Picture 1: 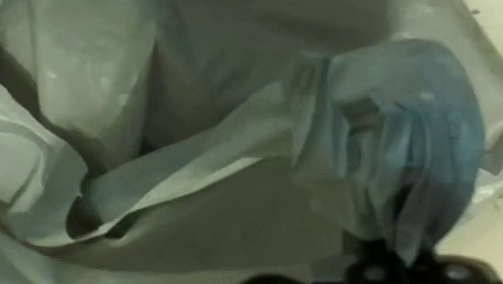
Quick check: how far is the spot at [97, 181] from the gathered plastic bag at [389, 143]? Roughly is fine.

approx. 14 cm

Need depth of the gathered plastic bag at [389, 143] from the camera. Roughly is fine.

approx. 14 cm

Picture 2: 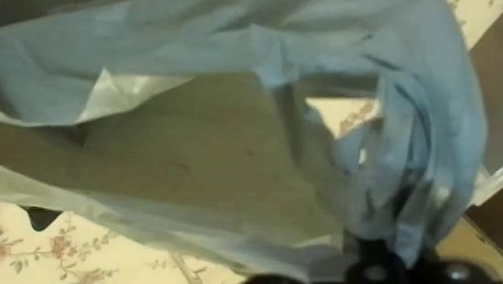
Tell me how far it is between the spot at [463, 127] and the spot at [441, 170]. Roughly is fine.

approx. 1 cm

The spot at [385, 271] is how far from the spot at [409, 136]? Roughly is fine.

approx. 3 cm

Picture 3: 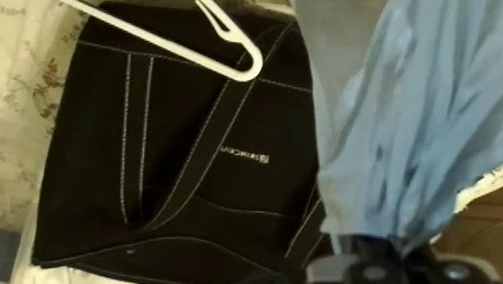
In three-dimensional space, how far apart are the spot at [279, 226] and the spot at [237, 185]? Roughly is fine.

approx. 8 cm

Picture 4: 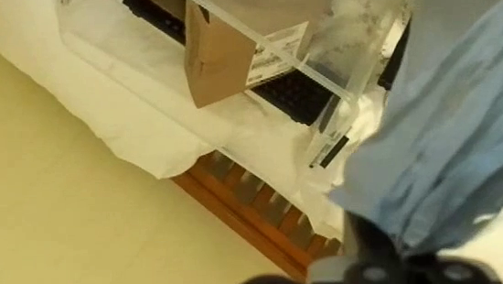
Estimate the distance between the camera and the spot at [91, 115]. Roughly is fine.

approx. 155 cm

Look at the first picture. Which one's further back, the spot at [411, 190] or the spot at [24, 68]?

the spot at [24, 68]

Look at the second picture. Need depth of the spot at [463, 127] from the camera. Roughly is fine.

approx. 13 cm

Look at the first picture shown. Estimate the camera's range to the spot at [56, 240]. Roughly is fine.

approx. 24 cm

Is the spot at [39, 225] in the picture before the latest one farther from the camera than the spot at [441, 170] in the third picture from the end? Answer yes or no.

yes

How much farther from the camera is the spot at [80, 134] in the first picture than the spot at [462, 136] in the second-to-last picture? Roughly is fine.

13 cm

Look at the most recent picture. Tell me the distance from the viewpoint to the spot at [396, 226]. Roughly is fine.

approx. 14 cm

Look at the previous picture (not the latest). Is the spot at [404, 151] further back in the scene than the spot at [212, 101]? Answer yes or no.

no

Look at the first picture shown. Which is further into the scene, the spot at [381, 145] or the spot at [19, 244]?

the spot at [19, 244]

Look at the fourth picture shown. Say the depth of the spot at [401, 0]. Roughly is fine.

approx. 112 cm

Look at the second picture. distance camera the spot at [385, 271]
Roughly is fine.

approx. 13 cm

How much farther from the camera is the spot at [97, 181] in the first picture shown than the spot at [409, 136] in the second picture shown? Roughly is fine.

12 cm

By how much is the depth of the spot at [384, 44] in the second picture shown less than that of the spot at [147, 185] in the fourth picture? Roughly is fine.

162 cm

